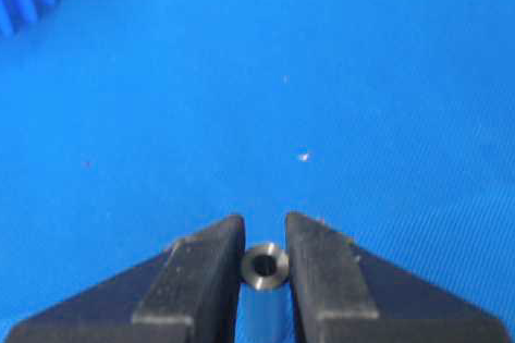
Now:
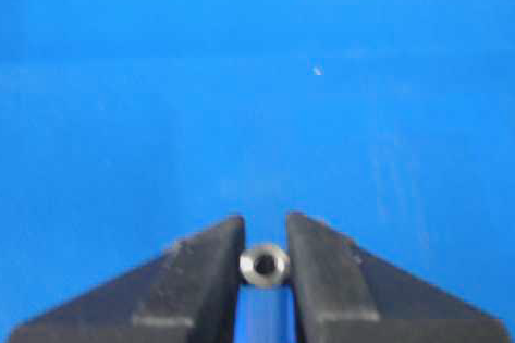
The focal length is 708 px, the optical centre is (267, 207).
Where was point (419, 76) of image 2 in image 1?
out of view
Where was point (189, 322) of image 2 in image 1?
on the gripper
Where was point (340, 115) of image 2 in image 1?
out of view
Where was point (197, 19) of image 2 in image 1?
out of view
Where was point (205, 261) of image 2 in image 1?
on the gripper
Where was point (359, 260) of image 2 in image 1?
on the gripper
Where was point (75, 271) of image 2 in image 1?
out of view
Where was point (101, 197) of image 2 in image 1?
out of view
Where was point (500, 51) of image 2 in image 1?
out of view
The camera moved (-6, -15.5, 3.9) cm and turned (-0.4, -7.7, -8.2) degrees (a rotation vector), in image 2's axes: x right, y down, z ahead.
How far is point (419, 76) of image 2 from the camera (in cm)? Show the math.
In image 1: out of view, so can't triangulate
Estimated depth ≈ 29.1 cm
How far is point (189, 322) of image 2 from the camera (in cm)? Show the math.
In image 1: it moves with the camera, so can't triangulate
Estimated depth ≈ 10.0 cm
